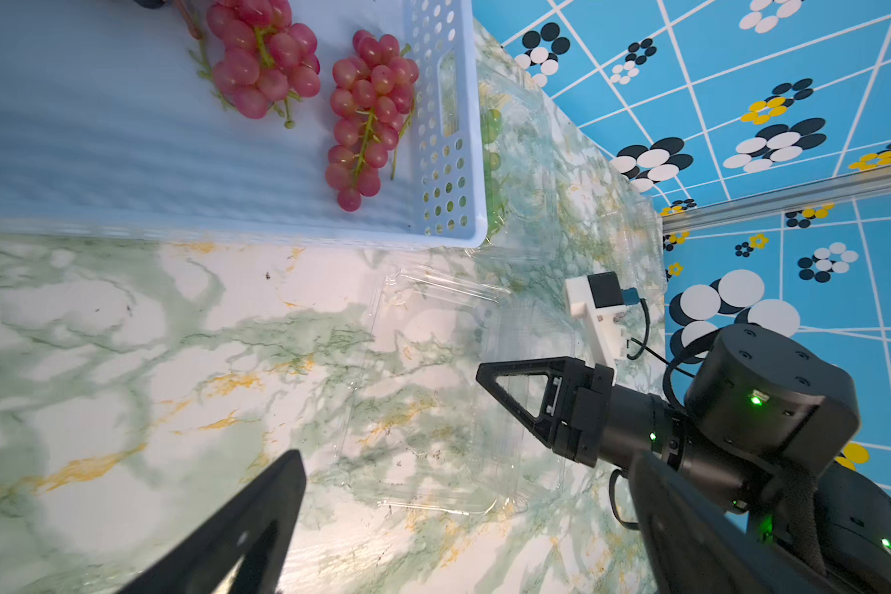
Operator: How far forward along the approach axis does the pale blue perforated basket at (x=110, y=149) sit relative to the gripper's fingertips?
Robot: 0.133 meters
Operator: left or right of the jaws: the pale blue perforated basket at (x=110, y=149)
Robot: left
